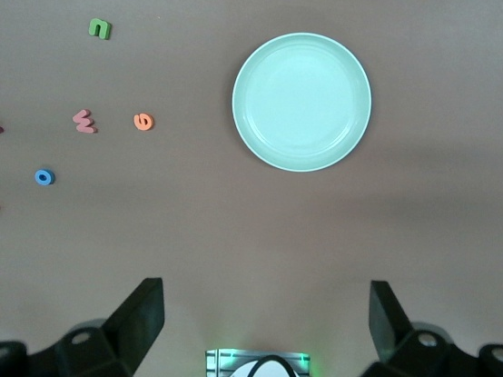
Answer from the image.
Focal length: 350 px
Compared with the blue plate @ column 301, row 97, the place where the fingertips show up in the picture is lower.
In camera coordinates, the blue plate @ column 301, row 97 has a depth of 0.521 m.
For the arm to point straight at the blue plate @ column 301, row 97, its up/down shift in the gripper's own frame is 0.110 m up.
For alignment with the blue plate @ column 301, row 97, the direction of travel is right.
